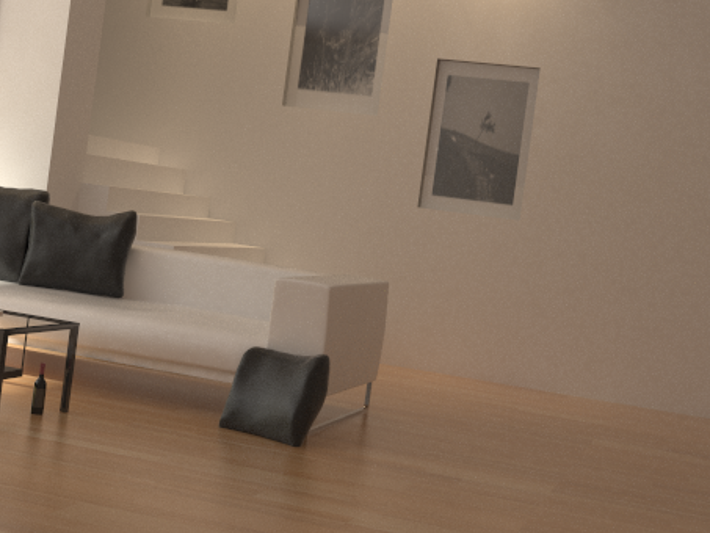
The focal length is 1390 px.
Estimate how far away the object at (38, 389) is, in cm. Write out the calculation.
Edges: (42, 363), (36, 415)
Real size ≈ 24.0 cm
Apparent size = √((42 − 36)² + (415 − 363)²) = 52 px
Distance = focal length × real size / apparent size = 1390 × 24.0 / 52 = 641.5 cm
